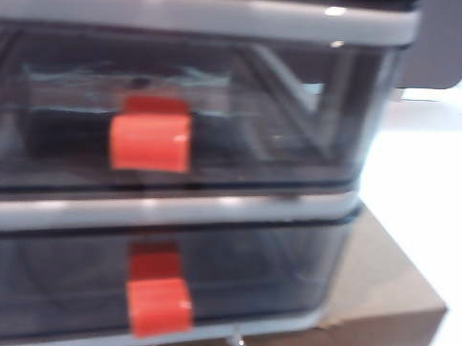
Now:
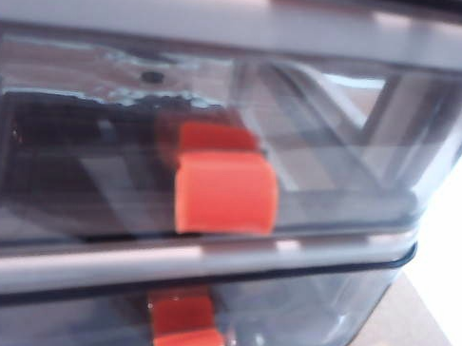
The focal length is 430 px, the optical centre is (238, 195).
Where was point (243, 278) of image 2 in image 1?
[231, 228]
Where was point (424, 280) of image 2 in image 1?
[427, 265]
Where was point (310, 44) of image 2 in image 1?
[254, 32]
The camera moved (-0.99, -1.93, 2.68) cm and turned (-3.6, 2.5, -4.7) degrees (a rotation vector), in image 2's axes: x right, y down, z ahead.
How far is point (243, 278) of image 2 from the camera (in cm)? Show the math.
In image 1: (231, 228)
Lens distortion: small
Without the rotation = (231, 228) rotated by (3.6, -2.5, 4.7) degrees = (211, 200)
Disparity in y = 200 - 278 = -78 px
Pixels from centre = 200 - 195 = 5 px
Depth = (focal length * move down - pixels from centre * move ahead) / disparity = (430 * (-1.93) - 5 * 2.68) / (-78) = (-829.9 - 13.4) / (-78) = -843.3 / (-78) = 10.8 cm
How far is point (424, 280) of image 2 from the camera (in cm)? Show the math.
In image 1: (427, 265)
Lens distortion: small
Without the rotation = (427, 265) rotated by (3.6, -2.5, 4.7) degrees = (398, 251)
Disparity in y = 251 - 280 = -29 px
Pixels from centre = 251 - 195 = 56 px
Depth = (focal length * move down - pixels from centre * move ahead) / disparity = (430 * (-1.93) - 56 * 2.68) / (-29) = (-829.9 - 150.08) / (-29) = -979.98 / (-29) = 33.8 cm
